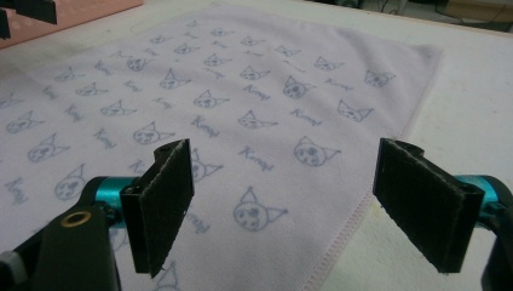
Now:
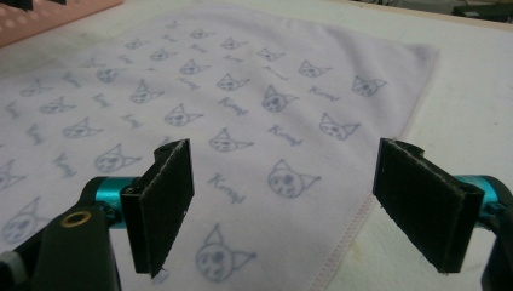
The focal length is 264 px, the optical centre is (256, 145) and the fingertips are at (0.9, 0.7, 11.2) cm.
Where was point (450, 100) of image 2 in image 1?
[453, 91]
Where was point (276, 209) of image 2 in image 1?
[302, 175]
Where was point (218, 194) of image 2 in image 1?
[249, 163]
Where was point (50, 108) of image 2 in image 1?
[84, 91]
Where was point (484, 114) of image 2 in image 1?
[484, 104]
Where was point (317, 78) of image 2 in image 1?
[332, 71]
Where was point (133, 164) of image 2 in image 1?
[169, 138]
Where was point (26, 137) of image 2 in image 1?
[65, 115]
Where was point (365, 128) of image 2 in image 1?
[378, 112]
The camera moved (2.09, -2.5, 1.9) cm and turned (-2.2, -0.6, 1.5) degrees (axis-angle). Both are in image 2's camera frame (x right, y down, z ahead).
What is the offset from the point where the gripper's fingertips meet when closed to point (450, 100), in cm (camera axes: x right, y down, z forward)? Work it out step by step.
Same point in image 1: (453, 91)
Lens distortion: small
With the camera's turn undone = (453, 91) rotated by (2.2, 0.6, -1.5) degrees = (458, 75)
Disparity in y = 75 - 100 = -25 px
Pixels from centre = 75 - 145 = -70 px
Depth = (focal length × move down - pixels from centre × move ahead) / disparity = (264 × (-2.5) - (-70) × 1.9) / (-25) = (-660 - (-133)) / (-25) = -527 / (-25) = 21.1 cm
Right of the camera ≈ 15.7 cm
Down from the camera ≈ -3.6 cm
From the fingertips = (right, down, depth) - fingertips = (15.7, -3.6, 21.1) - (0.9, 0.7, 11.2) = (14.8, -4.3, 9.9) cm
Between the fingers? no
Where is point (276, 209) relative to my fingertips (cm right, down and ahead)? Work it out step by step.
Same point in image 1: (302, 175)
Lens distortion: small
With the camera's turn undone = (302, 175) rotated by (2.2, 0.6, -1.5) degrees = (305, 164)
Disparity in y = 164 - 209 = -45 px
Pixels from centre = 164 - 145 = 19 px
Depth = (focal length × move down - pixels from centre × move ahead) / disparity = (264 × (-2.5) - 19 × 1.9) / (-45) = (-660 - 36.1) / (-45) = -696.1 / (-45) = 15.5 cm
Right of the camera = (x - centre x) × depth / focal length = (276 - 256) × 15.5 / 264 = 1.2 cm
Down from the camera = (y - centre y) × depth / focal length = (209 - 145) × 15.5 / 264 = 3.8 cm
From the fingertips = (right, down, depth) - fingertips = (1.2, 3.8, 15.5) - (0.9, 0.7, 11.2) = (0.3, 3.1, 4.3) cm
Between the fingers? no
